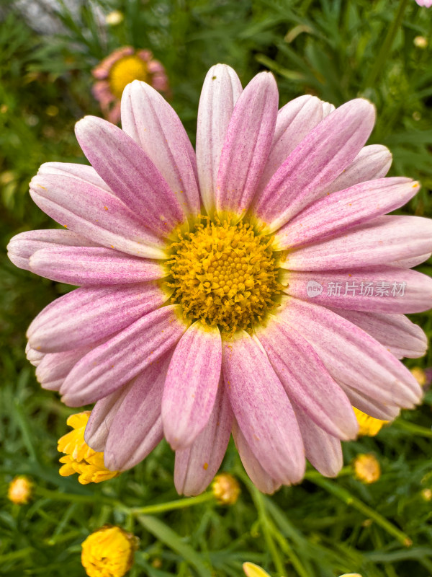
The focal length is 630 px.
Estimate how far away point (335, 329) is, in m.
0.083
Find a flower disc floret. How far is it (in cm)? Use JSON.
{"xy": [224, 275], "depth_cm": 9.3}
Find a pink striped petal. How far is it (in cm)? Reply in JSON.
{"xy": [263, 409], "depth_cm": 8.0}
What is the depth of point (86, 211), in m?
0.084
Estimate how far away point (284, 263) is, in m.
0.093
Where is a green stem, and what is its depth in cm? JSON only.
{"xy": [362, 509], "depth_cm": 12.0}
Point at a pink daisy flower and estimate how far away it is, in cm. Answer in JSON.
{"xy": [124, 75], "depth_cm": 17.7}
